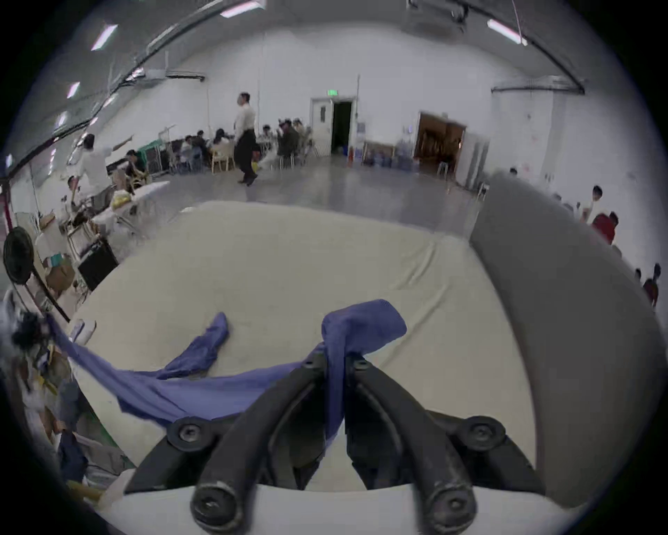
Q1. The spot at pixel (458, 309) — depth (centimeters)? Number only.
A1. 70.0

Q2. Which is farther out, the spot at pixel (443, 284) or the spot at pixel (326, 217)?
A2. spot at pixel (326, 217)

Q3. Can you tell how far the spot at pixel (361, 238) is from the camera (centimeters)? Number only.
A3. 107.7

Q4. What's the 3D distance the spot at pixel (443, 284) to the spot at pixel (198, 230) (centimeters)? Number only.
A4. 139.8

Q5. Checking: how far is the spot at pixel (421, 289) from my camera right now (centimeters)? Number only.
A5. 78.7

Q6. Farther one, the spot at pixel (431, 284) or the spot at pixel (198, 230)?
A6. spot at pixel (198, 230)

